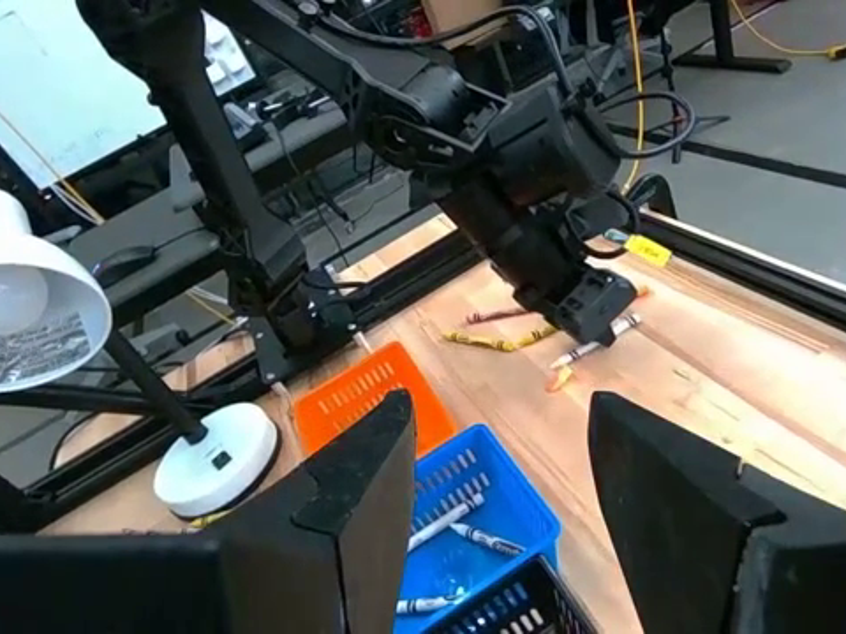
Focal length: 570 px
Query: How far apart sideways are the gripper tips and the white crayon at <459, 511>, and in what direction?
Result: left by 9 millimetres
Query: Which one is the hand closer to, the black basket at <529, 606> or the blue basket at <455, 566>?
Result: the black basket
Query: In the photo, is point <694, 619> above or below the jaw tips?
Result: below
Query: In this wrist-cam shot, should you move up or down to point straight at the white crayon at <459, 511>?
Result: down
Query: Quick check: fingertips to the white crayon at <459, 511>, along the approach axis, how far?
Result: around 249 millimetres
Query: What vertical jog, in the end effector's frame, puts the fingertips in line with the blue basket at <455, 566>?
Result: down by 247 millimetres
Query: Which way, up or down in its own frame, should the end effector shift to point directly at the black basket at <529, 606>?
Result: down
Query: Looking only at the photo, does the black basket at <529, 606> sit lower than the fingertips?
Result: yes
